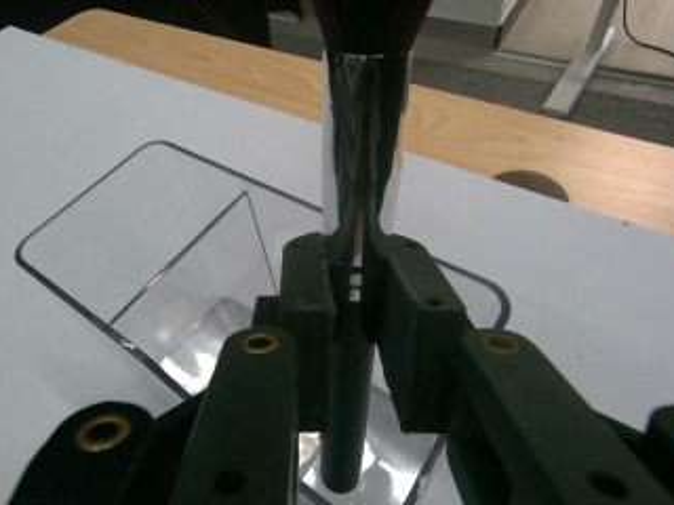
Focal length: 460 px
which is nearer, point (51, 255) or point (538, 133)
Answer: point (51, 255)
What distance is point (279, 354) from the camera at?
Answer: about 68 mm
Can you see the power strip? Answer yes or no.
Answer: no
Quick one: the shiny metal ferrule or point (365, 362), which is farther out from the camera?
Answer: point (365, 362)
